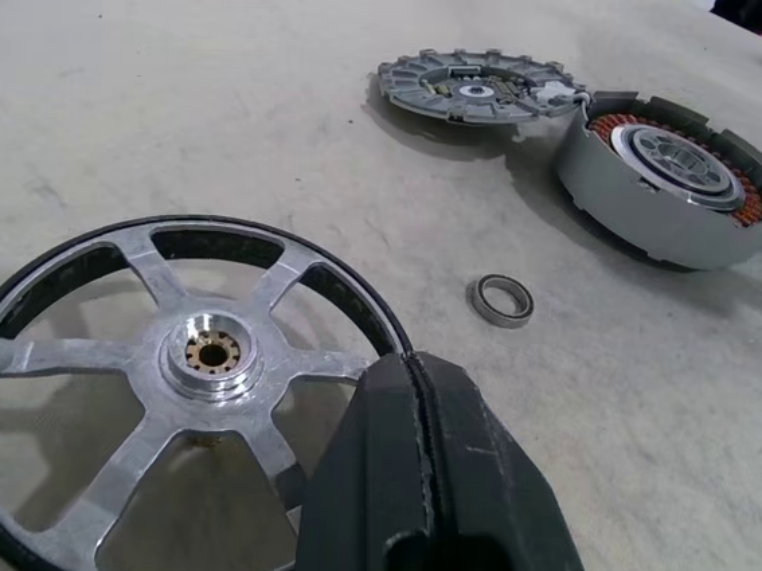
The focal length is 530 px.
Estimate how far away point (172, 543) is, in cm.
9.9
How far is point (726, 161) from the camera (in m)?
0.22
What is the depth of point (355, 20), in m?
0.29
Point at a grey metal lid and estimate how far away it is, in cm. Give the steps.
Pixel: (489, 88)
Edge pixels: (381, 87), (583, 87)
Span in the image = 583 − 381 = 202 px
Real span ≈ 9.1 cm
Distance = focal length × real span / span in the image = 530 × 9.1 / 202 = 23.9 cm
